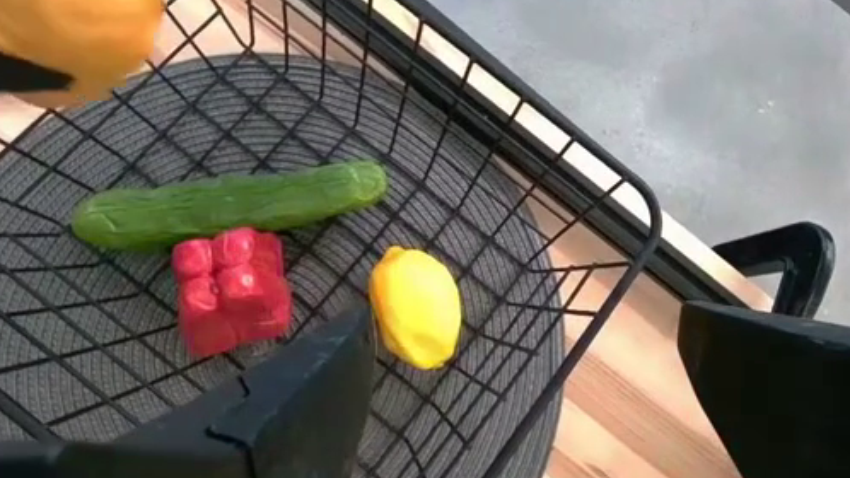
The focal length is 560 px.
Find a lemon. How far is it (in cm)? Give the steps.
Position in the image: (412, 284)
Edge pixels: (414, 250), (414, 366)
Apparent span = 366 - 250 = 116 px
Physical span ≈ 6.4 cm
Depth = focal length · physical span / apparent span = 560 · 6.4 / 116 = 30.9 cm
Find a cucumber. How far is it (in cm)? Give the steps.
Position in the image: (128, 219)
Edge pixels: (72, 227), (387, 188)
Apparent span = √((387 - 72)² + (227 - 188)²) = 317 px
Physical span ≈ 16.7 cm
Depth = focal length · physical span / apparent span = 560 · 16.7 / 317 = 29.5 cm
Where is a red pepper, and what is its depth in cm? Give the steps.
Position in the image: (234, 289)
Edge pixels: (179, 300), (285, 280)
Apparent span = √((285 - 179)² + (300 - 280)²) = 108 px
Physical span ≈ 5.2 cm
Depth = focal length · physical span / apparent span = 560 · 5.2 / 108 = 27.0 cm
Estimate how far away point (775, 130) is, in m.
1.406
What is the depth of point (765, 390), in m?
0.079
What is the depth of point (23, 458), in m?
0.034
